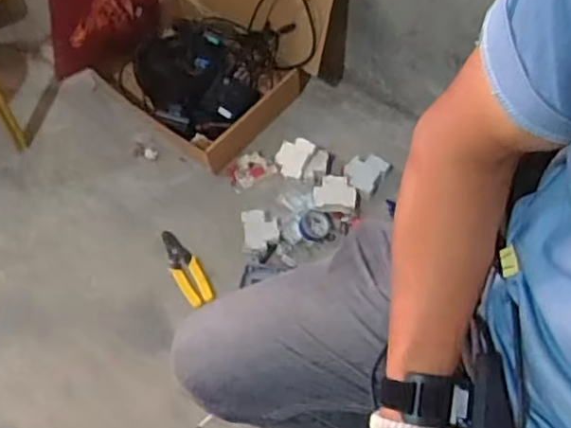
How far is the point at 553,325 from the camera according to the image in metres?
0.42

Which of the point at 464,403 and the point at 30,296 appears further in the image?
the point at 30,296

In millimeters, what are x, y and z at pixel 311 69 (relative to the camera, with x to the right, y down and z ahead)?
(49, -277, 1196)

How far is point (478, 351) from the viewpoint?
48.0cm

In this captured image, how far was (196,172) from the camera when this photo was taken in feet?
4.05

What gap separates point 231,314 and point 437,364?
0.25 m

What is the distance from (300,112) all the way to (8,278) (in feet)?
2.10

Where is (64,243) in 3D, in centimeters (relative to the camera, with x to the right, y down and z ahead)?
(-42.4, 5.7, 119.9)

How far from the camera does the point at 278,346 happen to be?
0.61 meters

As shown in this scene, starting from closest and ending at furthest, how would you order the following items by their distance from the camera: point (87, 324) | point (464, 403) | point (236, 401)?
point (464, 403) → point (236, 401) → point (87, 324)

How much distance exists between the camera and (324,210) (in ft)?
3.76

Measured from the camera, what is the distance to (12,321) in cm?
111.8

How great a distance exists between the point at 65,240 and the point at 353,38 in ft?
2.17

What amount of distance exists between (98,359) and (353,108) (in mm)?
675

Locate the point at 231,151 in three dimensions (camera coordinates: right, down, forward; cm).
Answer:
(-10.7, -12.3, 123.6)

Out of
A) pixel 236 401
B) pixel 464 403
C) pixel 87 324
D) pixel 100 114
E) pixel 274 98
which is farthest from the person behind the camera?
pixel 100 114

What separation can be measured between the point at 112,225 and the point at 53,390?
32.0cm

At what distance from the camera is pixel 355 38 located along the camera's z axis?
112.6cm

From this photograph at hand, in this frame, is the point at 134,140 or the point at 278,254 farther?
the point at 134,140

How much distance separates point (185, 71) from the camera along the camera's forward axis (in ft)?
4.46

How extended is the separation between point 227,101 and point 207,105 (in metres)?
0.04

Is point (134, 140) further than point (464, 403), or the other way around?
point (134, 140)

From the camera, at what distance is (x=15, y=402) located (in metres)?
1.05
